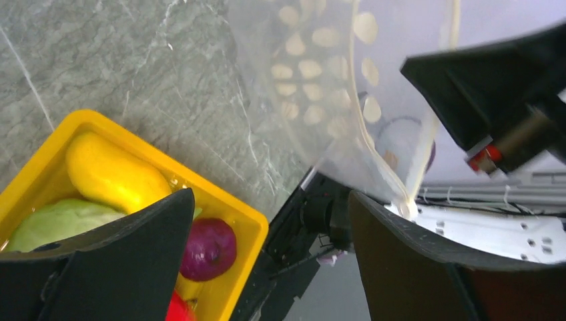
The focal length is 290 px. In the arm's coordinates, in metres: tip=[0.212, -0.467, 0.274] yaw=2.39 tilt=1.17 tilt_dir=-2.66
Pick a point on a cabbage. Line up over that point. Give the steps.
Cabbage: at (69, 217)
Going straight down, the gripper lands at: (149, 203)
Offset right in the image ≈ -0.079 m
Offset up in the image ≈ -0.015 m
Image right, in the arm's axes = (cos(yaw), sin(yaw)) = (cos(2.39), sin(2.39)) = (-0.731, 0.683)
Image up, in the arm's axes = (-sin(yaw), cos(yaw)) = (-0.683, -0.731)
Move = offset right × image right + offset up × image up = -0.079 × (-0.731, 0.683) + (-0.015) × (-0.683, -0.731) = (0.068, -0.043) m
Target = tip + move = (0.212, -0.467) + (0.068, -0.043) = (0.280, -0.510) m
Distance to move = √(0.068² + (-0.043)²) = 0.080 m
Lined up to begin with (within 0.02 m)? 0.080 ≥ 0.02, so no
